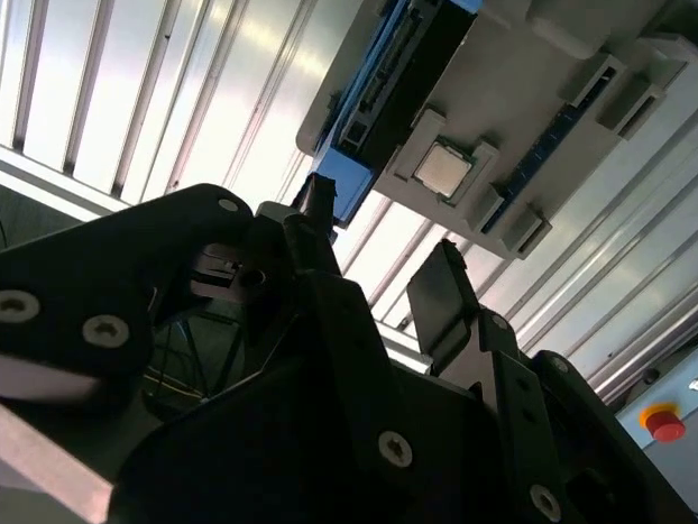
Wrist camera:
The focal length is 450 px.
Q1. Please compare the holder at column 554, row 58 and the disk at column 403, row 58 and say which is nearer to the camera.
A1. The disk.

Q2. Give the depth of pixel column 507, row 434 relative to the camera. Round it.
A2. 3 inches.

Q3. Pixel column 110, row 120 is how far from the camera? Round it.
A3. 13 inches.

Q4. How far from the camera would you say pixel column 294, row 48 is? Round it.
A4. 12 inches.

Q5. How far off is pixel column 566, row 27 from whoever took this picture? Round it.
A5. 7 inches.

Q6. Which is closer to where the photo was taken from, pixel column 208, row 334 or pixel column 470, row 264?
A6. Pixel column 470, row 264.

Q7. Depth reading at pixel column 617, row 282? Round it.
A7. 16 inches.

